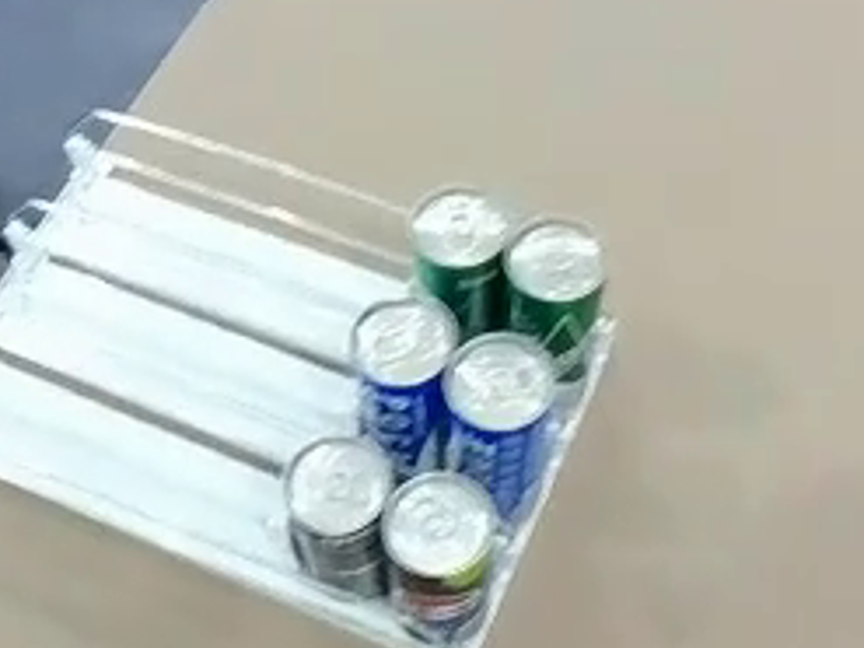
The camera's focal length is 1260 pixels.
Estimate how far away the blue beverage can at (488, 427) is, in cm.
60.4
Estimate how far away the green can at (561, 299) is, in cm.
62.3
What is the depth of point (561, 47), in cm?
85.7
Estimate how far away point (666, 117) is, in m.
0.827
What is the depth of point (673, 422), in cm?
73.2
